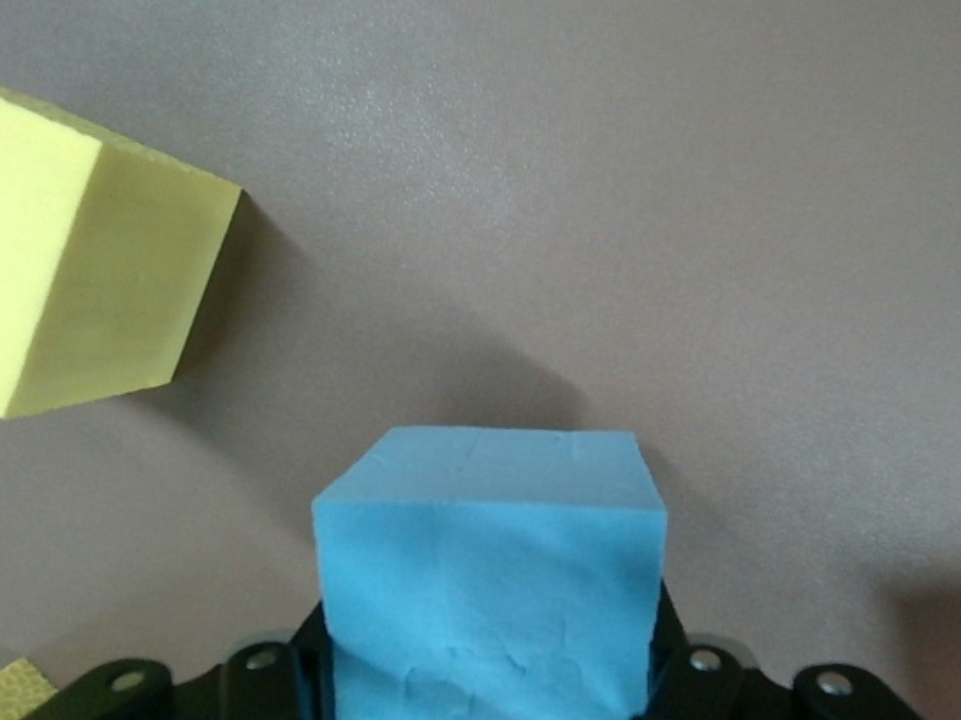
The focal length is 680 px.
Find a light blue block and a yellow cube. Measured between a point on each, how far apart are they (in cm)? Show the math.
Light blue block: pixel (493, 557), depth ≈ 11.6 cm
Yellow cube: pixel (99, 229), depth ≈ 14.5 cm
Offset in the image plane ≈ 10.6 cm
Depth offset = 14.5 - 11.6 = 2.9 cm
Straight-line distance = sqrt(offset in the image plane^2 + depth offset^2) = sqrt(10.6^2 + 2.9^2) = 11.0 cm
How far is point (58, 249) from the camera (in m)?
0.14
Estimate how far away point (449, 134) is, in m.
0.19
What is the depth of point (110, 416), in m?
0.20
